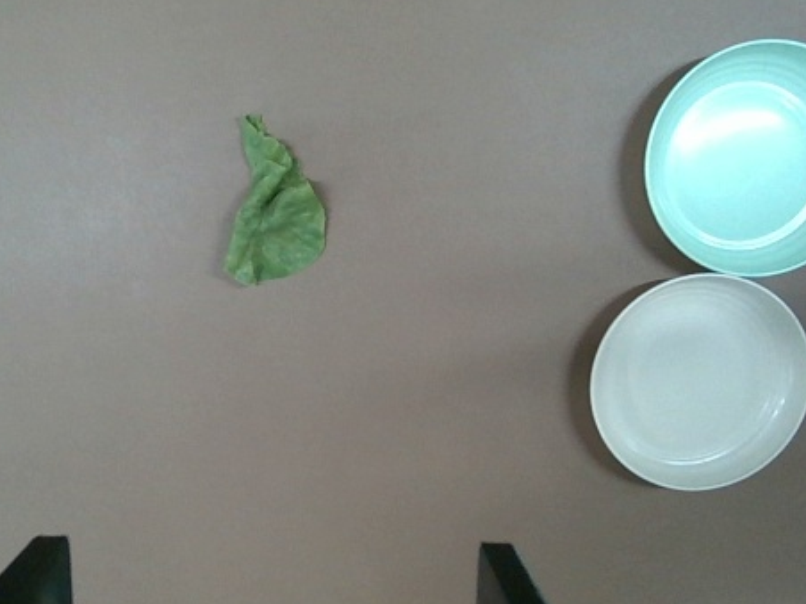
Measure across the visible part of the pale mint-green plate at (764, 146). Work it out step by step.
Physical span ≈ 19.6 cm
Edges: (762, 41), (762, 275)
Span in pixels = 275 - 41 = 234 px
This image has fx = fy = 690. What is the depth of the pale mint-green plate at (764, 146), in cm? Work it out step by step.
Depth = focal length * physical span / span in pixels = 690 * 19.6 / 234 = 57.8 cm
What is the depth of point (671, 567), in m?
0.659
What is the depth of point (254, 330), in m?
0.631
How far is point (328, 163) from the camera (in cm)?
61.0
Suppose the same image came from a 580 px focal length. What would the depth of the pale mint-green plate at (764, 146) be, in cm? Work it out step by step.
Depth = focal length * physical span / span in pixels = 580 * 19.6 / 234 = 48.6 cm
